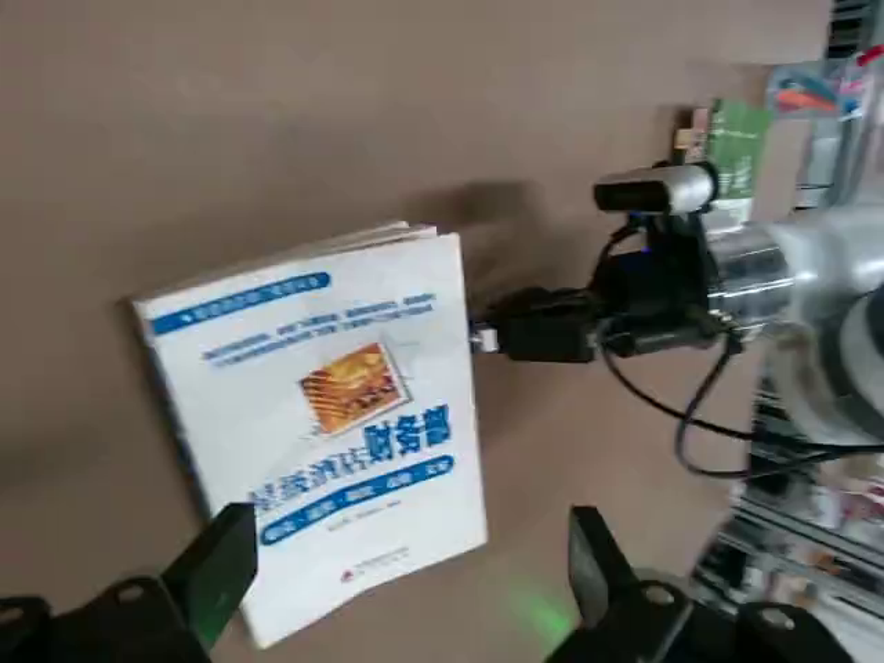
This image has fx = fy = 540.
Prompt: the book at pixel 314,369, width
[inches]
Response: About 7.1 in.

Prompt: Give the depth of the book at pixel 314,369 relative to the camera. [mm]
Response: About 305 mm.

